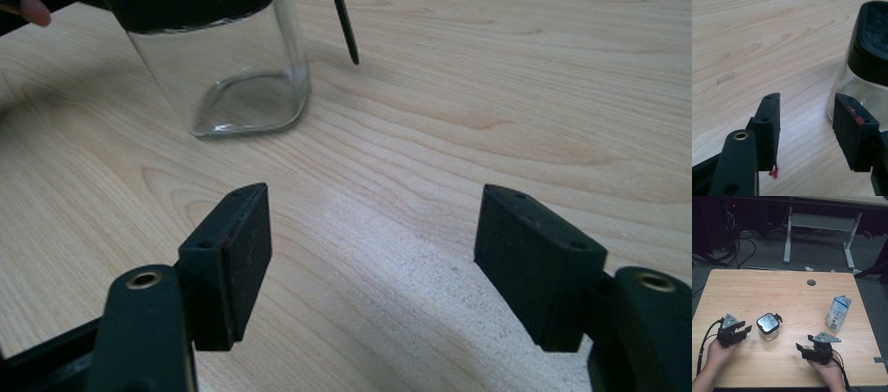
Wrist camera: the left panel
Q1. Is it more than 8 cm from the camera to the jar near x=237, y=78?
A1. yes

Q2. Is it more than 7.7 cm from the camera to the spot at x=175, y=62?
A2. yes

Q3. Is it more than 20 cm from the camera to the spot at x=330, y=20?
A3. yes

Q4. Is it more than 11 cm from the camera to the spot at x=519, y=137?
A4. yes

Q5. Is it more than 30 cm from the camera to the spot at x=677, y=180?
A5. no

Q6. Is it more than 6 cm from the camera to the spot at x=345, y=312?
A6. yes

